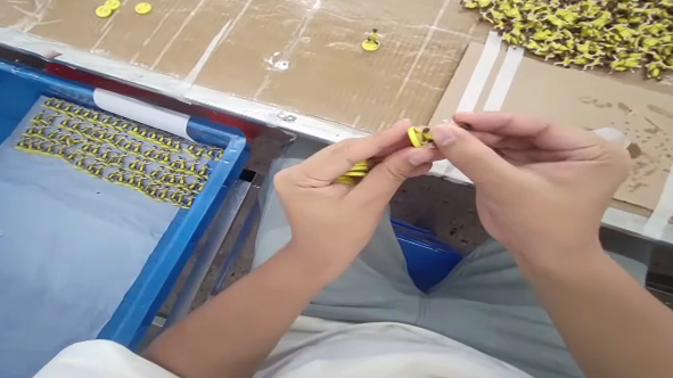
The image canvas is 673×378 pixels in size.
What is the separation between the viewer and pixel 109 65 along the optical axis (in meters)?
0.335

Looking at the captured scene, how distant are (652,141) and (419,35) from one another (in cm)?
25.7

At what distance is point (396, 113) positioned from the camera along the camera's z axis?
1.164 ft

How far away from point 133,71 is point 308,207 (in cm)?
29.1

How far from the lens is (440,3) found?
1.213 ft

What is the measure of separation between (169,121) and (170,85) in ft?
0.402

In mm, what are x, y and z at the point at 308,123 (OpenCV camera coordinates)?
(-28, -88, 351)

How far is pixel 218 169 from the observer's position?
44.6 centimetres

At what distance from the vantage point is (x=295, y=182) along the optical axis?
8.73 inches

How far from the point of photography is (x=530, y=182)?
0.202 metres

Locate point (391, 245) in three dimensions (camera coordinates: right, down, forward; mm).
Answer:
(69, 95, 512)

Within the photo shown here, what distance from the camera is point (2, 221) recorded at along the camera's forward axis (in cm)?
52.9

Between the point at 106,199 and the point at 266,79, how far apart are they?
402 mm

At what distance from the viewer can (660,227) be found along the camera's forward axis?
1.233ft

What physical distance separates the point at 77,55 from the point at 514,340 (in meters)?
0.626

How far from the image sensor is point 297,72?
0.351 meters

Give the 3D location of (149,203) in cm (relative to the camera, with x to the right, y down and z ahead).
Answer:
(-30.1, 3.2, 55.0)
